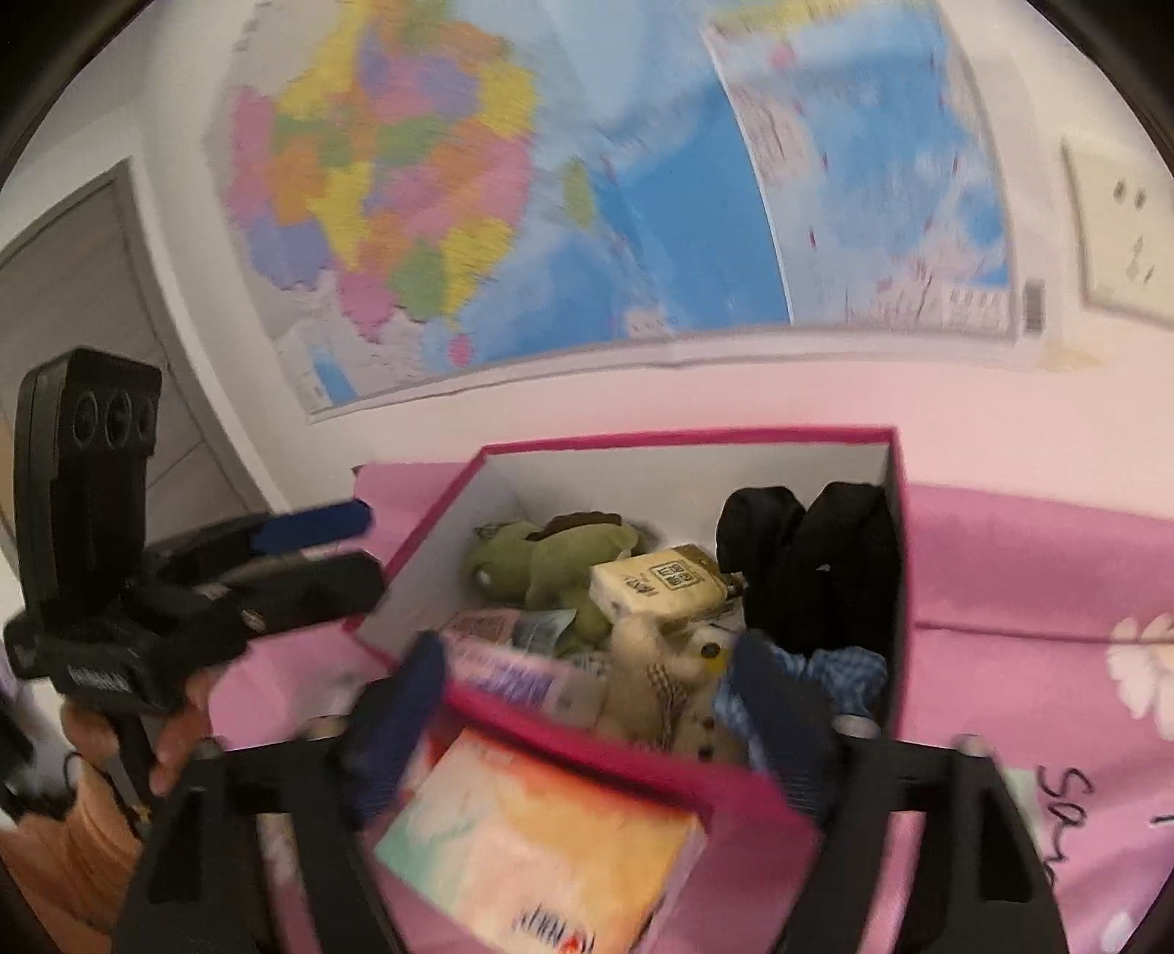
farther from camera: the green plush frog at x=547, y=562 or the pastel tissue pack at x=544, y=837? It's the green plush frog.
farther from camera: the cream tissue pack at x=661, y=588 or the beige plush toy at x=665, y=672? It's the cream tissue pack.
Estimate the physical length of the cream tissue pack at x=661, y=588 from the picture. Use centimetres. Best guess, 7.7 cm.
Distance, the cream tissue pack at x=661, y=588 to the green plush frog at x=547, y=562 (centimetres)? About 7.6 cm.
